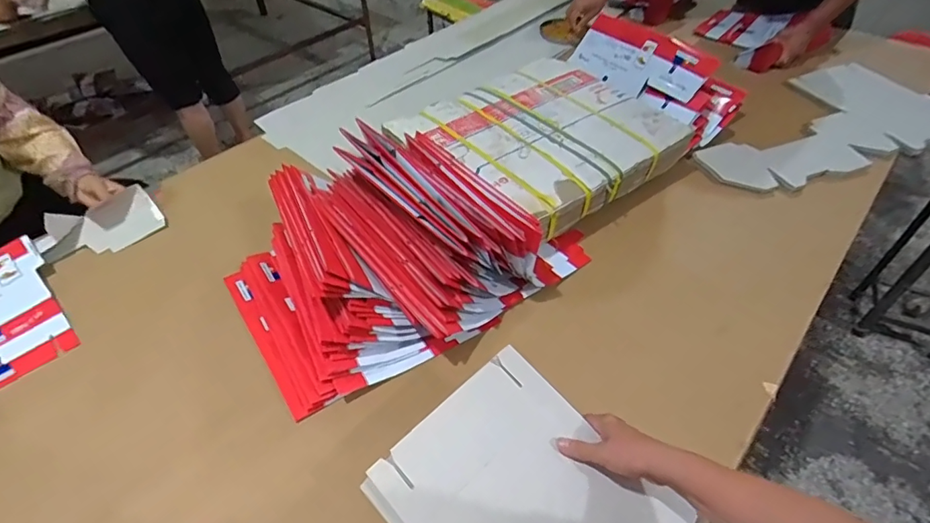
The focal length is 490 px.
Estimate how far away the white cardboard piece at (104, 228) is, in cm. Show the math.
Edge pixels: (43, 256), (165, 217)
Physical size ≈ 25.6 cm
Apparent size = √((165 - 43)² + (256 - 217)²) = 128 px
Distance from the camera = focal length × physical size / apparent size = 490 × 25.6 / 128 = 98.0 cm
